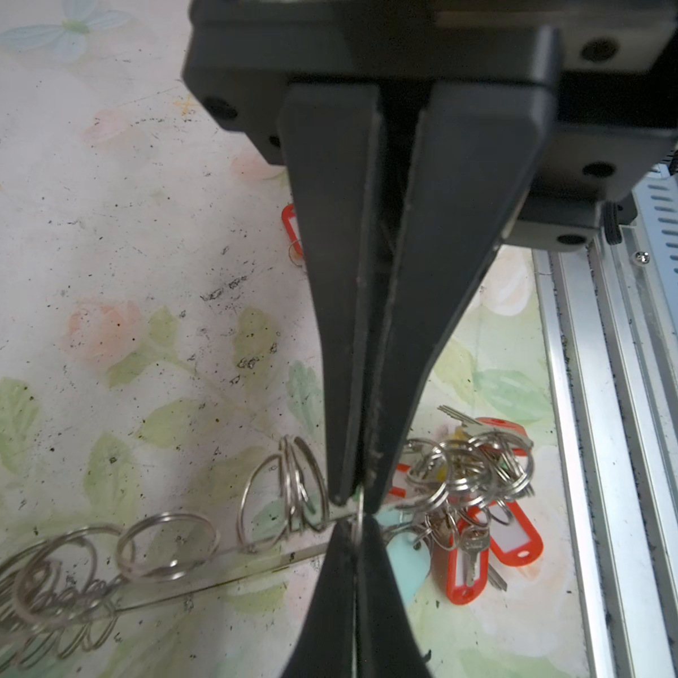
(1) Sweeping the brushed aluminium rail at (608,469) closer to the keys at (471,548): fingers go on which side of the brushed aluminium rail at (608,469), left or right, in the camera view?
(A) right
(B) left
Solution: A
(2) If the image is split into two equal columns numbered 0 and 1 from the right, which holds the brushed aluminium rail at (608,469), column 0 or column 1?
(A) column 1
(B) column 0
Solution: B
